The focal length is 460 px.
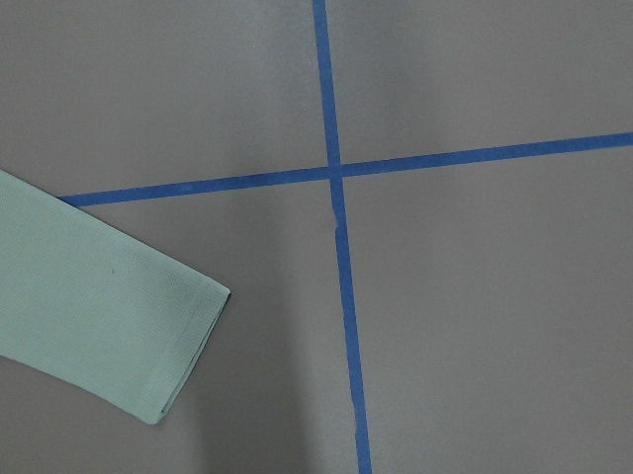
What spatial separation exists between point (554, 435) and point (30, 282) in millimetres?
433

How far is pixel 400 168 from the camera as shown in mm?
359

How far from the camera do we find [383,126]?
0.360 m

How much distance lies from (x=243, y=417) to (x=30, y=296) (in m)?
0.200

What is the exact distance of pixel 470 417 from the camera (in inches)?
13.94

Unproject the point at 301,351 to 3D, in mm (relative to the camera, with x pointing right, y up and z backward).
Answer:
(-13, -92, -362)

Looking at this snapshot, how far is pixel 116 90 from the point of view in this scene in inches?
14.66

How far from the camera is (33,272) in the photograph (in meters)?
0.373

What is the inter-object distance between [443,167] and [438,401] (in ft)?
0.599

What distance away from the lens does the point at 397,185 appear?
1.178 feet

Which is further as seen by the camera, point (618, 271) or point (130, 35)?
point (130, 35)

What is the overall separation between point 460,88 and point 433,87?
0.81 inches

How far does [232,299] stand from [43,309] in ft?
0.514

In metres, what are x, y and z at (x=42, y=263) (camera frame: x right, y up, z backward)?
(-0.225, -0.023, -0.373)

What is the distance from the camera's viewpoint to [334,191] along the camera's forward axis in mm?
362

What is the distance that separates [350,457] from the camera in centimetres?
35.8

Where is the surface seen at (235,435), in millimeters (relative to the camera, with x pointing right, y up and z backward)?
(-65, -159, -363)

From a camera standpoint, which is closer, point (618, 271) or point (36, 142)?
point (618, 271)

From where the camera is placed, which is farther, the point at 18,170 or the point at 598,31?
the point at 18,170

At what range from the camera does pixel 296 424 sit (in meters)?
0.361

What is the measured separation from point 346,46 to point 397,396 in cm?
27.9
